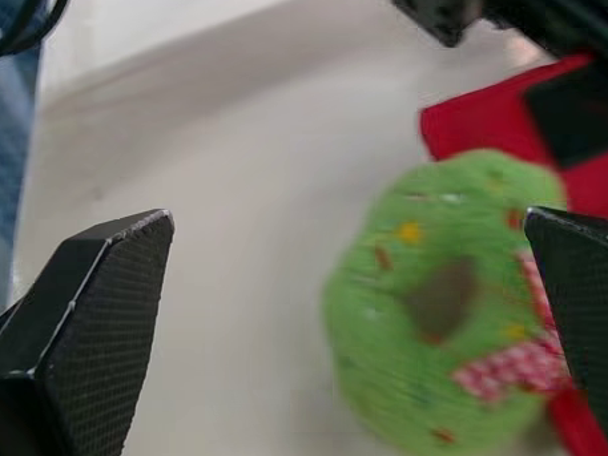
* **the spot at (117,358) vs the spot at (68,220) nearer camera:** the spot at (117,358)
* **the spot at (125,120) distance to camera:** 9 inches
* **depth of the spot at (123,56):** 11 inches
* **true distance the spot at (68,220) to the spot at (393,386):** 6 inches
